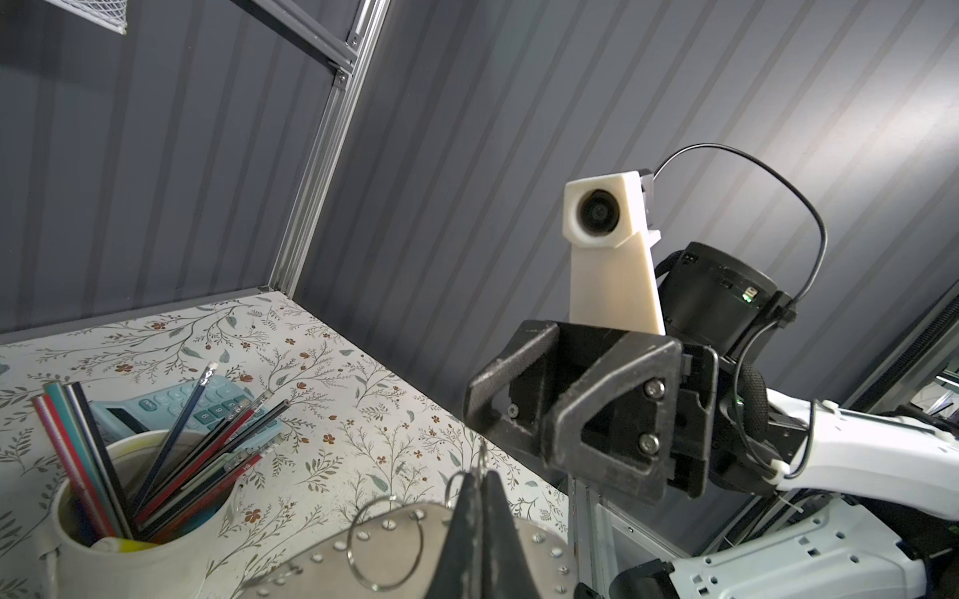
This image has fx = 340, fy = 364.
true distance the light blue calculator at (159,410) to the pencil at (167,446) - 15 cm
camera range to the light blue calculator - 37 cm
